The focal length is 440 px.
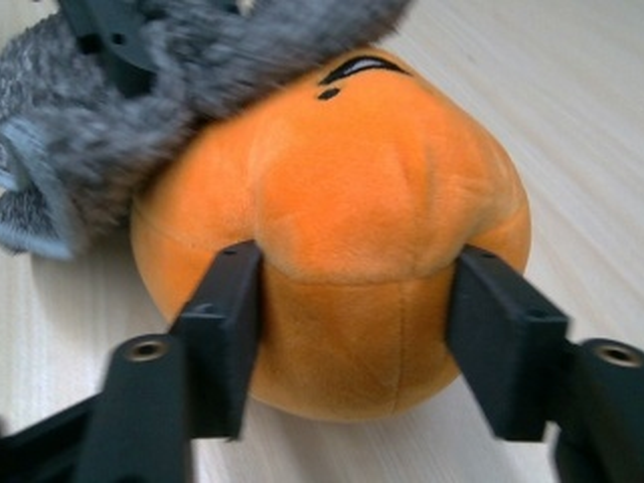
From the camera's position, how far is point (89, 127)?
114 mm

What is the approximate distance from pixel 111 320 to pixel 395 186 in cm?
14.9

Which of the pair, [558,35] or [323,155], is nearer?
[323,155]

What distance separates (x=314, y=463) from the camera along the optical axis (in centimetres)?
15.3

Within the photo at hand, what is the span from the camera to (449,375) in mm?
100

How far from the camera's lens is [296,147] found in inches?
3.63

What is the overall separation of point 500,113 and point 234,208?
0.259 m

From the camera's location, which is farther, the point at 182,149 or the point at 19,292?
the point at 19,292

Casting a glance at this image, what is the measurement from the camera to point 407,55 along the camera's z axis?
34.1 centimetres

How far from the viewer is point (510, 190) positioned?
101 millimetres

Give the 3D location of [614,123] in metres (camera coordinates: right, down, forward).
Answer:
(0.198, -0.080, 0.300)

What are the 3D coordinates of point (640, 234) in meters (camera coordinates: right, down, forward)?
(0.169, -0.004, 0.235)

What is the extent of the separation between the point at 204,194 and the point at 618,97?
343mm

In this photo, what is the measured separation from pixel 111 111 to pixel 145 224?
0.110 ft

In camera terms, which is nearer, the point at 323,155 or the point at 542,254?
the point at 323,155

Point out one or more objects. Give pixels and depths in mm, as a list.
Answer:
- orange plush toy [333, 232]: 81 mm

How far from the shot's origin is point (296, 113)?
0.348ft

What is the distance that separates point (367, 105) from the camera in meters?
0.089
